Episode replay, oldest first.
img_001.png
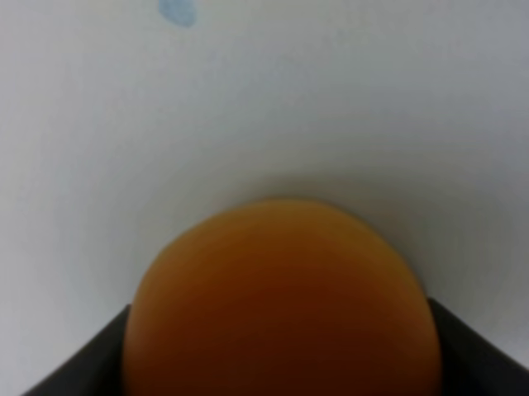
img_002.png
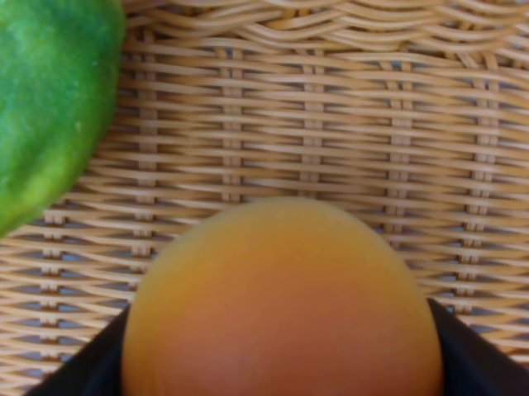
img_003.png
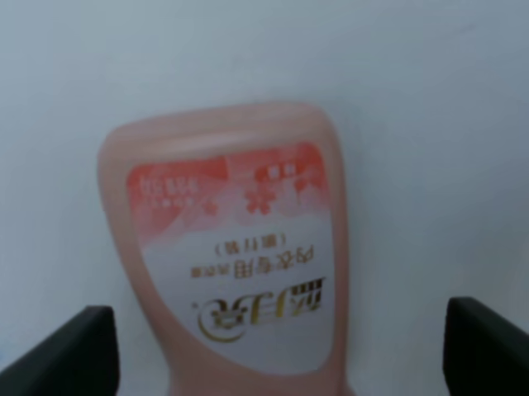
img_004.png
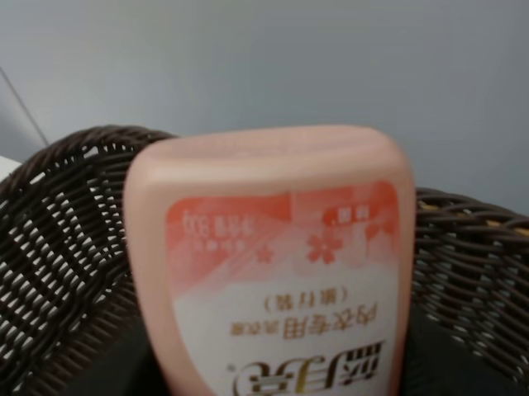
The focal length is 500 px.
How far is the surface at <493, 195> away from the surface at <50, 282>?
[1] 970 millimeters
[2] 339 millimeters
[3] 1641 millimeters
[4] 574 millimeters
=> [2] 339 millimeters
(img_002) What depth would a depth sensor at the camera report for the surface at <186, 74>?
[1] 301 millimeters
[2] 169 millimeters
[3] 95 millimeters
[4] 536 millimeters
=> [2] 169 millimeters
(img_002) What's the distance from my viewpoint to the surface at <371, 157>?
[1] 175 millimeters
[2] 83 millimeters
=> [1] 175 millimeters
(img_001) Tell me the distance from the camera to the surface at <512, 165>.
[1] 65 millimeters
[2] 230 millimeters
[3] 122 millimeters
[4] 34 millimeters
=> [3] 122 millimeters
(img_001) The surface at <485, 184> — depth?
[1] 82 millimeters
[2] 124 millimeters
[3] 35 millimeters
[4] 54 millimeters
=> [2] 124 millimeters
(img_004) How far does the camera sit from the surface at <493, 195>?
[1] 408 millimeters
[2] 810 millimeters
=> [1] 408 millimeters
